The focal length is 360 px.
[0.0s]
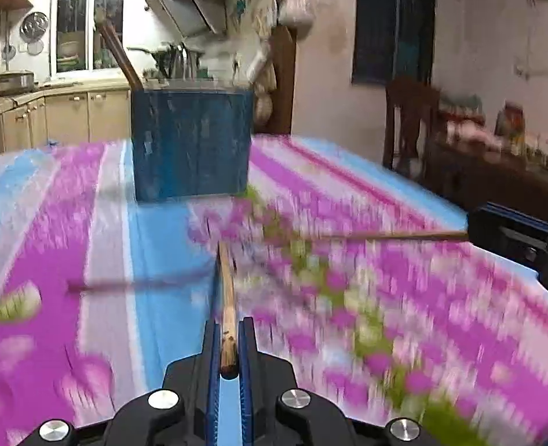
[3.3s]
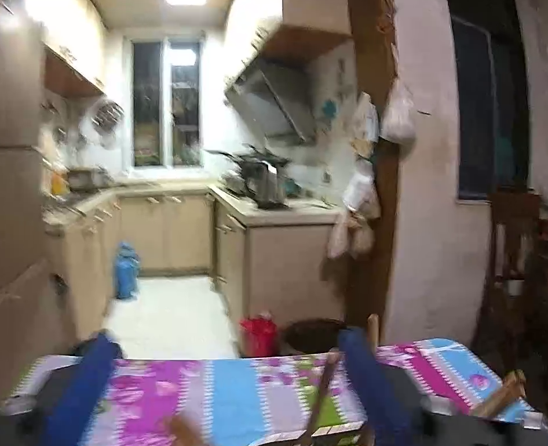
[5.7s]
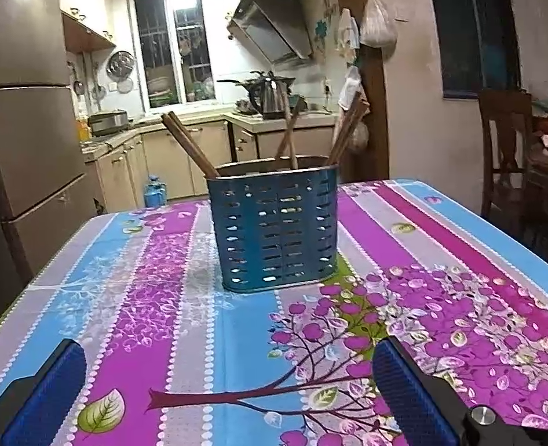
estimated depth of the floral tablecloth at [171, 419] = 24.9 centimetres
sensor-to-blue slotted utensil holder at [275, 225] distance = 40.1 centimetres
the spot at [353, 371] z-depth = 29.2 centimetres
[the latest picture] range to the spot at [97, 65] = 297.9 centimetres
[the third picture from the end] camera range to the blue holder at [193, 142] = 40.2 centimetres
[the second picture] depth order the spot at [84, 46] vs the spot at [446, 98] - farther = the spot at [84, 46]
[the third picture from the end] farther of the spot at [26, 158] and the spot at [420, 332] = the spot at [26, 158]
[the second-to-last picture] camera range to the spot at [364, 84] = 150.4 centimetres
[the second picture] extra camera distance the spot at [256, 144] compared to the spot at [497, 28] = 176.8 centimetres
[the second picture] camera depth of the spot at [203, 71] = 323.6 centimetres
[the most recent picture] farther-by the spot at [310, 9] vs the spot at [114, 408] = 180.4 centimetres
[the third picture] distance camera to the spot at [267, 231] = 40.3 centimetres
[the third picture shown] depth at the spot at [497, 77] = 176.9 centimetres
